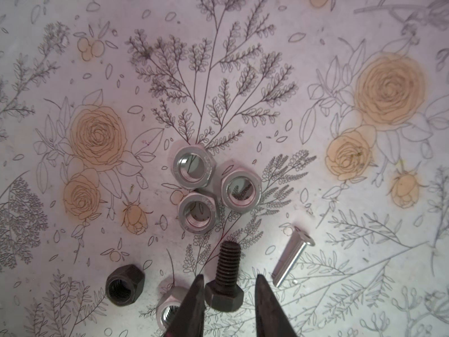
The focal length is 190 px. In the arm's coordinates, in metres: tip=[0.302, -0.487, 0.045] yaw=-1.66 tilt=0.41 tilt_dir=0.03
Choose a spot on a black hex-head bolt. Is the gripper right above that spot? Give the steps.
Black hex-head bolt: pixel (228, 262)
Where the gripper would land: (234, 263)
Offset right in the image ≈ -0.003 m
Offset up in the image ≈ 0.001 m
Image right, in the arm's axes = (cos(yaw), sin(yaw)) = (cos(-1.66), sin(-1.66)) = (-0.089, -0.996)
Image up, in the arm's axes = (-sin(yaw), cos(yaw)) = (0.996, -0.089)
Move = offset right × image right + offset up × image up = -0.003 × (-0.089, -0.996) + 0.001 × (0.996, -0.089) = (0.001, 0.003) m
Target = tip + move = (0.302, -0.487) + (0.001, 0.003) = (0.303, -0.484) m
Length of the move = √(0.001² + 0.003²) = 0.003 m
Lined up (within 0.02 m)? 0.003 < 0.02, so yes
